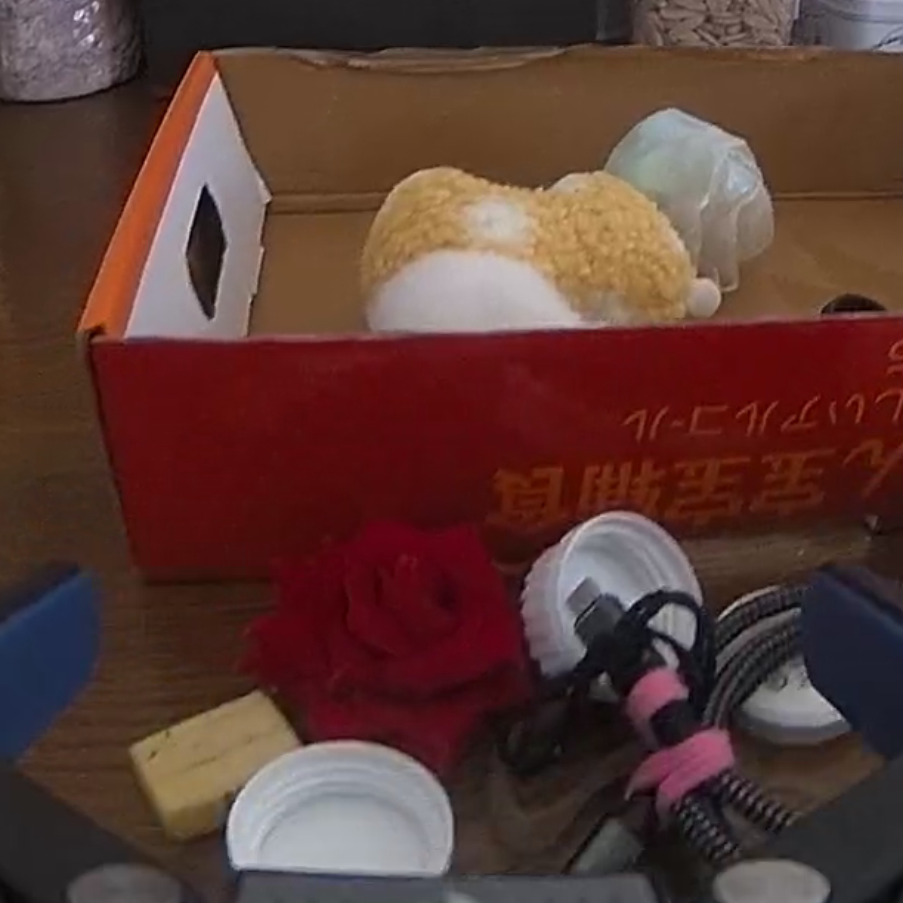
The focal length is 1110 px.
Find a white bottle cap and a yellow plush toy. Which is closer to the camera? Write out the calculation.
White bottle cap: at (339, 803), depth ≈ 18.8 cm
Yellow plush toy: at (461, 256), depth ≈ 30.2 cm
Comparison: 18.8 < 30.2
Answer: white bottle cap
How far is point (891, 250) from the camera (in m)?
0.425
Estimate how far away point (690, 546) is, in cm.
27.2
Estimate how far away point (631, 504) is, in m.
0.256
